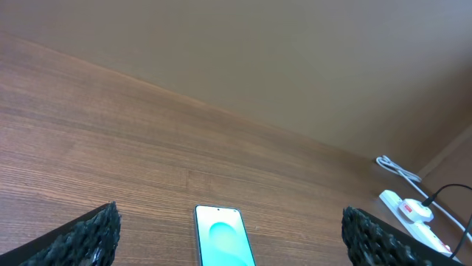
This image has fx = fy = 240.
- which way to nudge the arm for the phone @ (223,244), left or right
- Left
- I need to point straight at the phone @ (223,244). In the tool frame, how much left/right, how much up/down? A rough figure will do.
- Left: 2 cm, down: 18 cm
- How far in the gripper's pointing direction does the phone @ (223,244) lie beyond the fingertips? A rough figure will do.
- 13 cm
